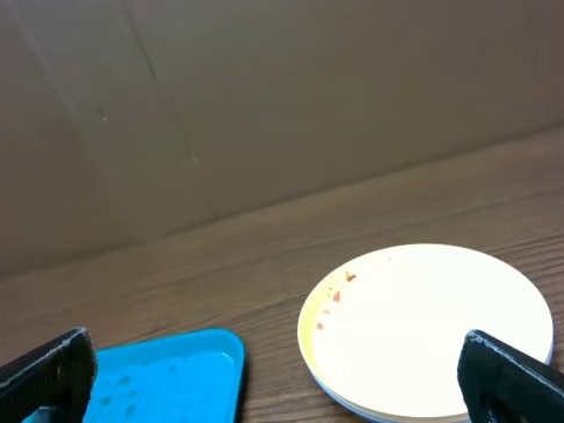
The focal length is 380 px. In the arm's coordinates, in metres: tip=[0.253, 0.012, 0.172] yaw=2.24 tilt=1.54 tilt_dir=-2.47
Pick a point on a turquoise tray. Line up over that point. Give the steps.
Turquoise tray: pixel (169, 377)
Where the gripper would land: below the picture
Error right in the picture: about -0.163 m
Error up in the picture: about 0.179 m
Picture right, in the arm's axes = (cos(yaw), sin(yaw)) = (cos(2.24), sin(2.24)) = (-0.620, 0.784)
Picture up, in the arm's axes = (-sin(yaw), cos(yaw)) = (-0.784, -0.620)
Move = error right * picture right + error up * picture up = -0.163 * (-0.620, 0.784) + 0.179 * (-0.784, -0.620) = (-0.039, -0.239) m
New position = tip + move = (0.253, 0.012) + (-0.039, -0.239) = (0.214, -0.227) m
Length of the move = sqrt((-0.039)^2 + (-0.239)^2) = 0.242 m
Lined up to begin with (within 0.02 m)? 0.242 >= 0.02, so no
